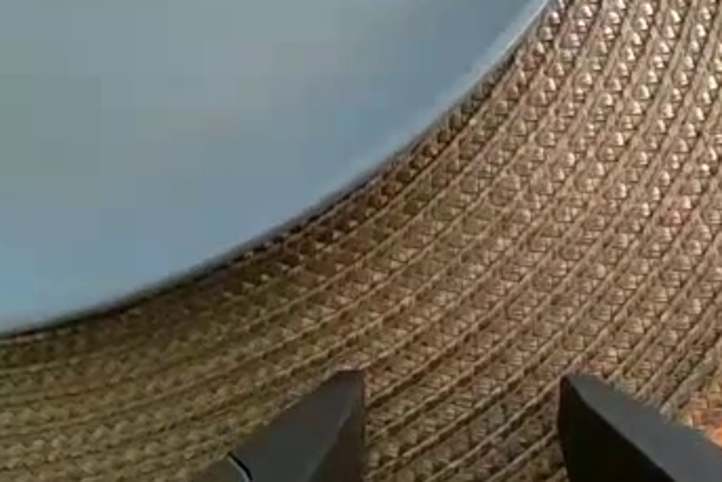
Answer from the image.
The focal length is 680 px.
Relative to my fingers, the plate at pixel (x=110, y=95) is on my left.
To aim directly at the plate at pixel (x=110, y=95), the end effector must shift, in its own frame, up.
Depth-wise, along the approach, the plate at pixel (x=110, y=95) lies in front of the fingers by 4 cm.
